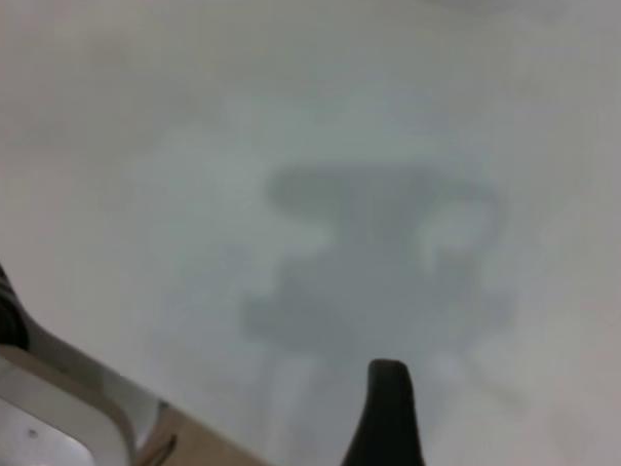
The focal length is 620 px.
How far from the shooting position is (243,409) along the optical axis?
385mm

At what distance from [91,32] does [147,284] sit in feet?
0.500

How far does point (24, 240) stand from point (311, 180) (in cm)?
17.3

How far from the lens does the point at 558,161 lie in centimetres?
40.4

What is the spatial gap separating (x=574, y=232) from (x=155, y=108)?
0.903ft

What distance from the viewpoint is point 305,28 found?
0.383m

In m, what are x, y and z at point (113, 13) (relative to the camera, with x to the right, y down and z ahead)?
(-0.116, -0.129, 0.371)

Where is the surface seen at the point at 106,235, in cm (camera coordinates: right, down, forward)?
(-12.1, 0.2, 37.3)

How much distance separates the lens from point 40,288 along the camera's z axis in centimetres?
36.9

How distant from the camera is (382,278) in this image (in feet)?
1.290

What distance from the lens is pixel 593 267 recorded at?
40.9 centimetres

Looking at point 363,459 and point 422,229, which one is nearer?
point 363,459

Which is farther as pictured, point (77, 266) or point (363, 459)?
point (77, 266)

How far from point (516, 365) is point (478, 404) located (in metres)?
0.035

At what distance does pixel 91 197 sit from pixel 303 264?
0.434 ft

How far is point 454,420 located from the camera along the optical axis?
0.402 metres

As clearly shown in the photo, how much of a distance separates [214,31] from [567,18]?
224 millimetres

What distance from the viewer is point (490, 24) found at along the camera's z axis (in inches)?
15.62

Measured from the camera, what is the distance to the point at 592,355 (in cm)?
41.1

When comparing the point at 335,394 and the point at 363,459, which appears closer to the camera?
the point at 363,459

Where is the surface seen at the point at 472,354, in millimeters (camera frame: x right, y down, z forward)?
(104, 78, 402)
